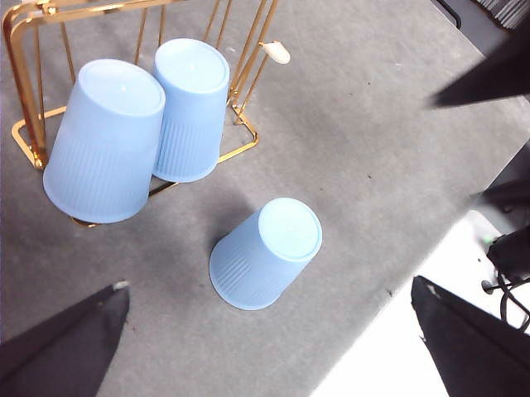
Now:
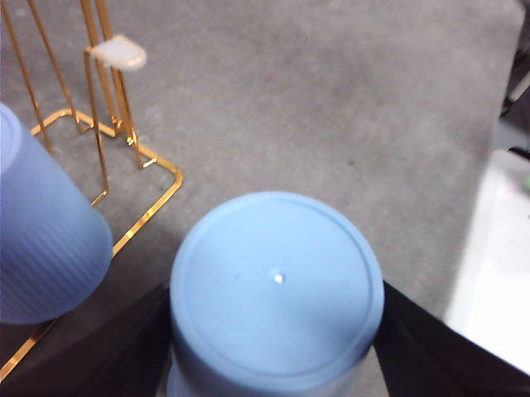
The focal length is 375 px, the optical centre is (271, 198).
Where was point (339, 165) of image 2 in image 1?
[362, 174]
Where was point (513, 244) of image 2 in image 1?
[461, 271]
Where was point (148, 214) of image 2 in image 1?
[231, 154]
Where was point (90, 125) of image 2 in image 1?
hidden
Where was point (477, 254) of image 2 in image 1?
[433, 266]
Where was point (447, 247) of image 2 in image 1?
[415, 253]
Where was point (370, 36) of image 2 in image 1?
[415, 98]
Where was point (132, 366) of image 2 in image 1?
on the gripper
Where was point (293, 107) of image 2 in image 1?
[344, 124]
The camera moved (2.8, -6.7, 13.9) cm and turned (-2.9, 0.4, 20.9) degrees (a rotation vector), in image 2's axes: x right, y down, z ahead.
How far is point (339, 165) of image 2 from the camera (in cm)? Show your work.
Same point in image 1: (362, 174)
Lens distortion: small
Without the rotation = (362, 174) rotated by (2.9, -0.4, -20.9) degrees = (342, 125)
Shift in y = 125 - 165 = -40 px
Pixels from centre = 125 - 198 = -73 px
Depth = (focal length * move down - pixels from centre * move ahead) / shift = (375 * (-6.7) - (-73) * 13.9) / (-40) = (-2512.5 - (-1014.7)) / (-40) = -1497.8 / (-40) = 37.4 cm
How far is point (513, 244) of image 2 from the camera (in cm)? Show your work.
Same point in image 1: (461, 271)
Lens distortion: small
Without the rotation = (461, 271) rotated by (2.9, -0.4, -20.9) degrees = (467, 180)
Shift in y = 180 - 244 = -64 px
Pixels from centre = 180 - 198 = -18 px
Depth = (focal length * move down - pixels from centre * move ahead) / shift = (375 * (-6.7) - (-18) * 13.9) / (-64) = (-2512.5 - (-250.2)) / (-64) = -2262.3 / (-64) = 35.3 cm
